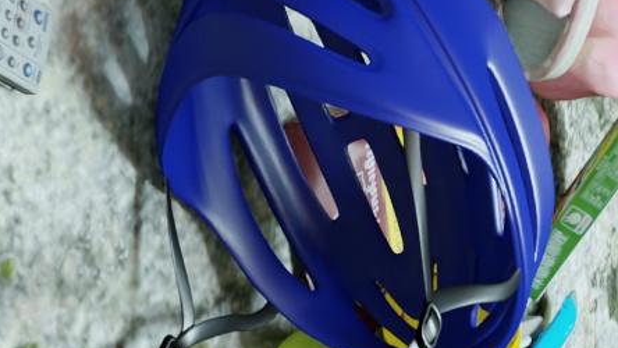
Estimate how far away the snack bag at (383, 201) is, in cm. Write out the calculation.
Opposite edges: (287, 143), (551, 126)
Real size ≈ 14.8 cm
Size in the image = √((551 - 287)² + (143 - 126)²) = 265 px
Focal length ≈ 1280 px
Depth = focal length · real size / size in the image = 1280 · 14.8 / 265 = 71.5 cm
